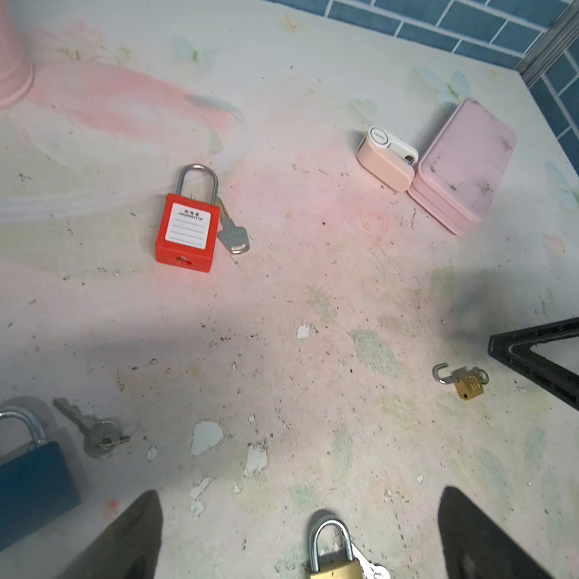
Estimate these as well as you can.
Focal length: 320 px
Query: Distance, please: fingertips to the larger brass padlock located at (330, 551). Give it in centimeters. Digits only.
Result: 14.8
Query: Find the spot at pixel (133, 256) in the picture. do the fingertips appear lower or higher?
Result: lower
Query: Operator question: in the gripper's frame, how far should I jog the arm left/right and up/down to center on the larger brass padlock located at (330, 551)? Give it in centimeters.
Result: right 2.3, then down 13.2
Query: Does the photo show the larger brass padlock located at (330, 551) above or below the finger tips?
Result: below
